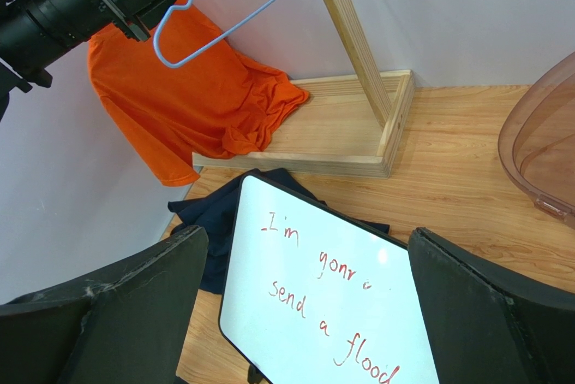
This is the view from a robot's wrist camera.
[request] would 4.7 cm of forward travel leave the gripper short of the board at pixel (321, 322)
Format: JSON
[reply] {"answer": true}
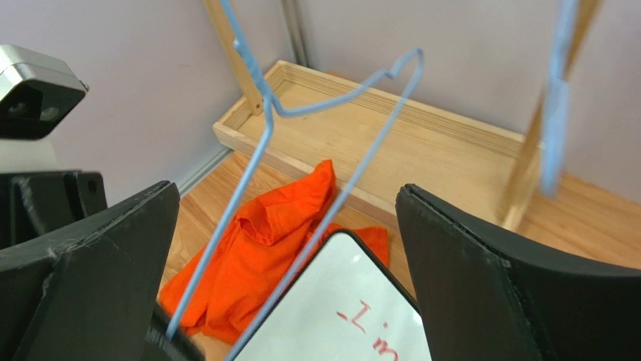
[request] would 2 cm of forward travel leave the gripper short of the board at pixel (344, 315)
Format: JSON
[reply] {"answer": true}
